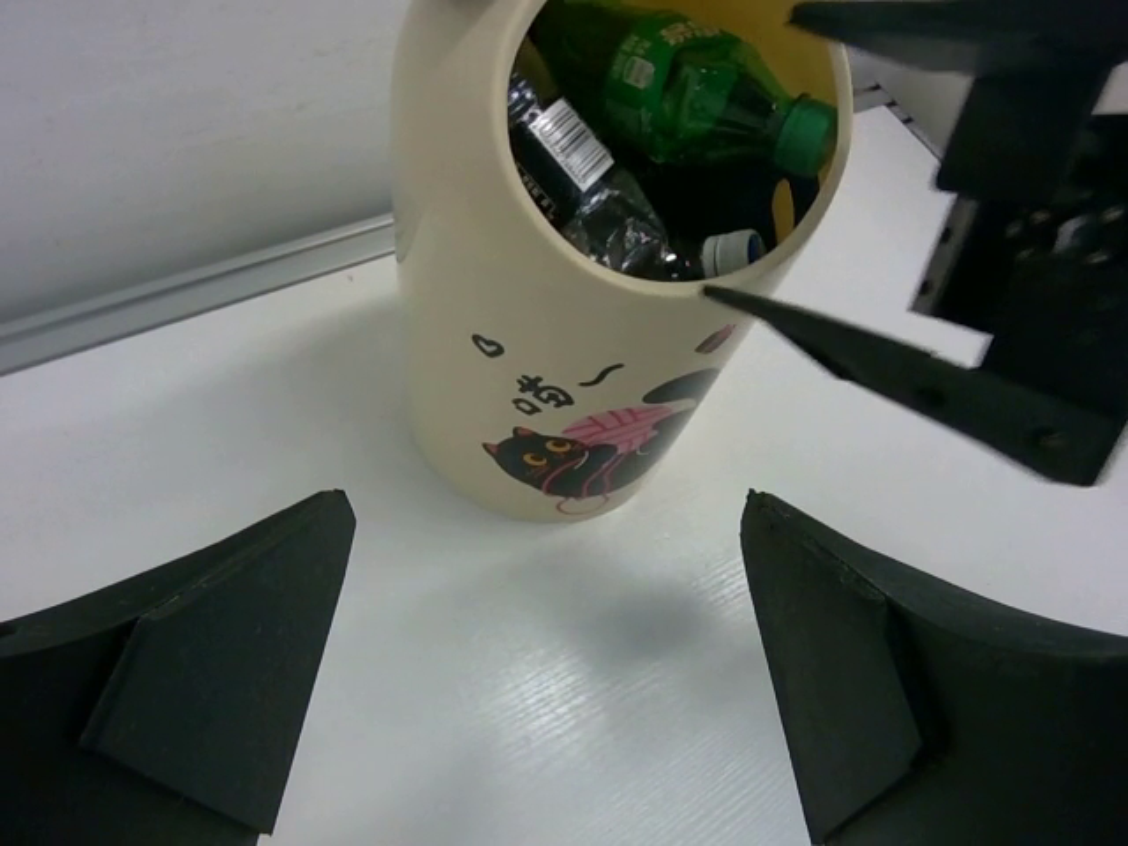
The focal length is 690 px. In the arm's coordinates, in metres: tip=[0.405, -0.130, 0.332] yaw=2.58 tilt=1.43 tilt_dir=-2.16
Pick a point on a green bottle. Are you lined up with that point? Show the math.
Green bottle: at (681, 80)
Spot straight below the gripper: (485, 727)
Offset right in the picture ≈ 0.061 m
Offset up in the picture ≈ 0.215 m
Picture right, in the arm's axes = (cos(yaw), sin(yaw)) = (cos(2.58), sin(2.58)) = (-0.846, 0.533)
Picture up, in the arm's axes = (-sin(yaw), cos(yaw)) = (-0.533, -0.846)
Move = offset right × picture right + offset up × picture up = 0.061 × (-0.846, 0.533) + 0.215 × (-0.533, -0.846) = (-0.166, -0.149) m
Target = tip + move = (0.405, -0.130) + (-0.166, -0.149) = (0.239, -0.279) m
Distance to move = √((-0.166)² + (-0.149)²) = 0.223 m
Lined up (within 0.02 m)? 0.223 ≥ 0.02, so no
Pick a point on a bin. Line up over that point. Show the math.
Bin: at (476, 337)
Spot straight below the gripper: (485, 727)
Offset right in the picture ≈ -0.018 m
Offset up in the picture ≈ 0.133 m
Picture right, in the arm's axes = (cos(yaw), sin(yaw)) = (cos(2.58), sin(2.58)) = (-0.846, 0.533)
Picture up, in the arm's axes = (-sin(yaw), cos(yaw)) = (-0.533, -0.846)
Move = offset right × picture right + offset up × picture up = -0.018 × (-0.846, 0.533) + 0.133 × (-0.533, -0.846) = (-0.056, -0.122) m
Target = tip + move = (0.405, -0.130) + (-0.056, -0.122) = (0.349, -0.252) m
Distance to move = √((-0.056)² + (-0.122)²) = 0.134 m
Already lined up (within 0.02 m)? 0.134 ≥ 0.02, so no
